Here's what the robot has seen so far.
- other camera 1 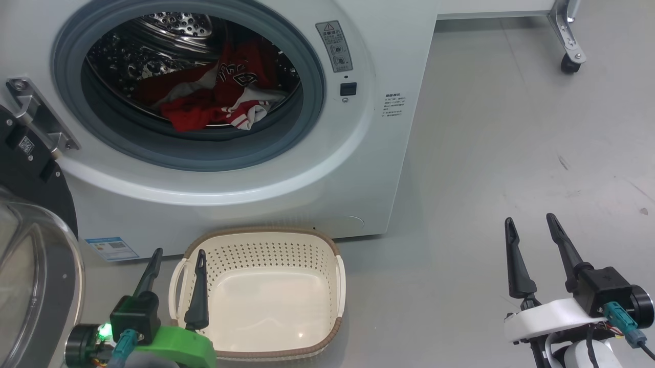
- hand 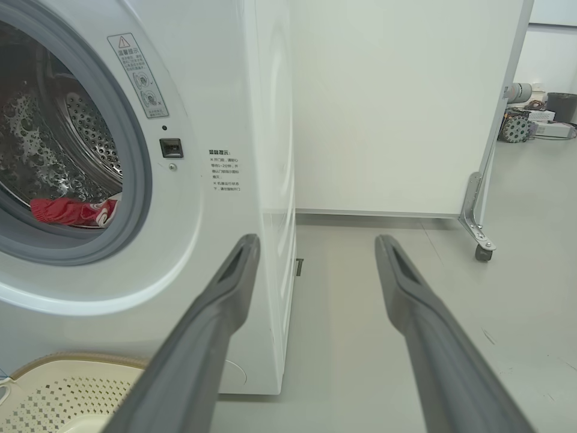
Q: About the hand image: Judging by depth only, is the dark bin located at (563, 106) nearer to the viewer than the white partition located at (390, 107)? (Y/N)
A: N
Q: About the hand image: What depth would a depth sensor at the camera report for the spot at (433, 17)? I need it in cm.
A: Seen from the camera, the spot at (433, 17) lies at a depth of 75.1 centimeters.
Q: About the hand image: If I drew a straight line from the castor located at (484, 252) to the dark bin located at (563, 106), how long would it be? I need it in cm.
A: As the crow flies, the castor located at (484, 252) to the dark bin located at (563, 106) is 321.9 centimeters.
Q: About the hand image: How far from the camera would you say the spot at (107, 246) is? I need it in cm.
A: From the lens, the spot at (107, 246) is about 38.0 centimeters away.
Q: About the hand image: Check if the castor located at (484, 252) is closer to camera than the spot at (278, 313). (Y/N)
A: N
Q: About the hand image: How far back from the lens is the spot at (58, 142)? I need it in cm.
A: The picture puts the spot at (58, 142) at a depth of 67.0 centimeters.
